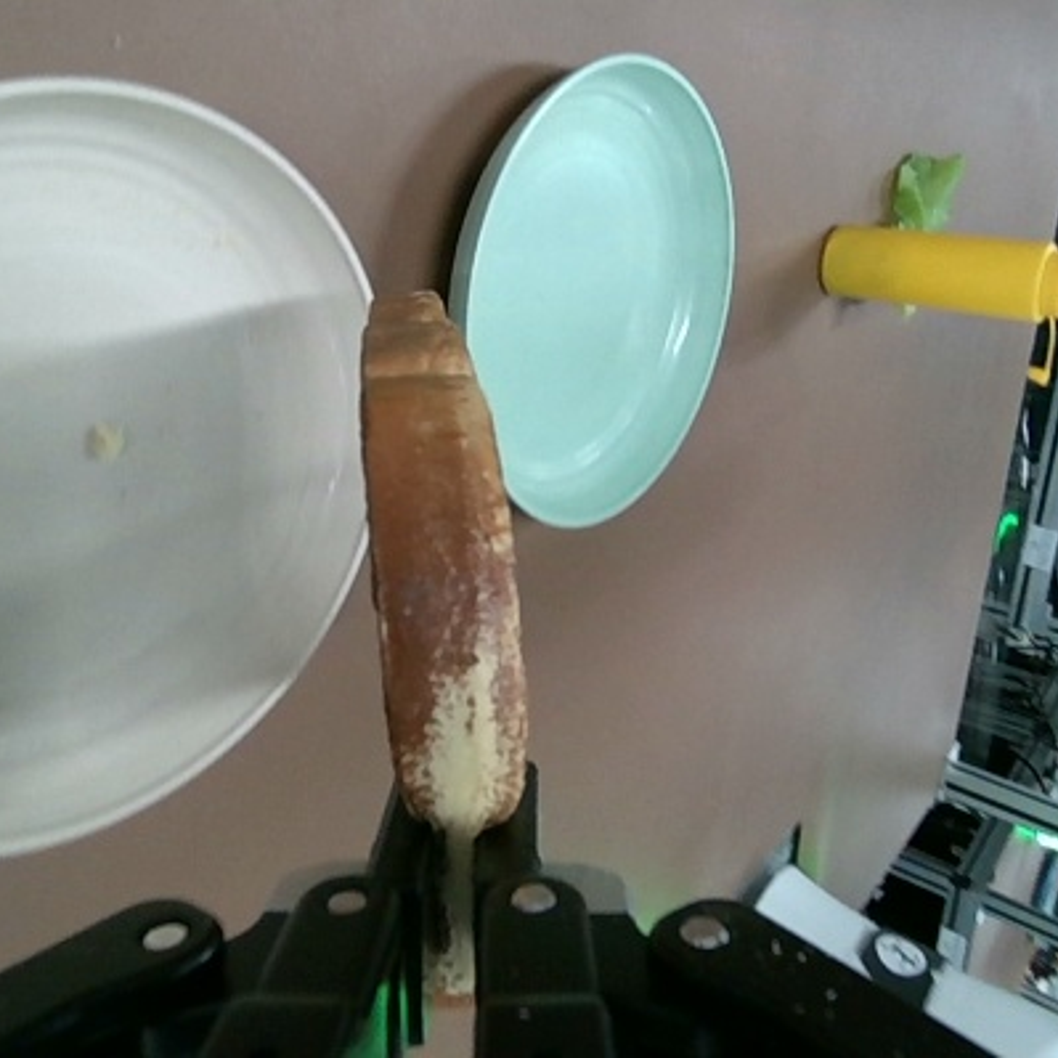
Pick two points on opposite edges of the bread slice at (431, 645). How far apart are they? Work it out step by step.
Actual size ≈ 1.8 cm
Edge pixels: (379, 650), (522, 638)
Apparent size = √((522 − 379)² + (650 − 638)²) = 144 px
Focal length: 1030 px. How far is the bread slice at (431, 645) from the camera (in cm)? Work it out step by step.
Distance = focal length × actual size / apparent size = 1030 × 1.8 / 144 = 12.9 cm
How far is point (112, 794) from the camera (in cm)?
29.5
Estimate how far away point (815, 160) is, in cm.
63.8
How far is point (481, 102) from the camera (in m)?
0.386
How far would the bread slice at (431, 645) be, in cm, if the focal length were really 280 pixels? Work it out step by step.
Distance = focal length × actual size / apparent size = 280 × 1.8 / 144 = 3.5 cm
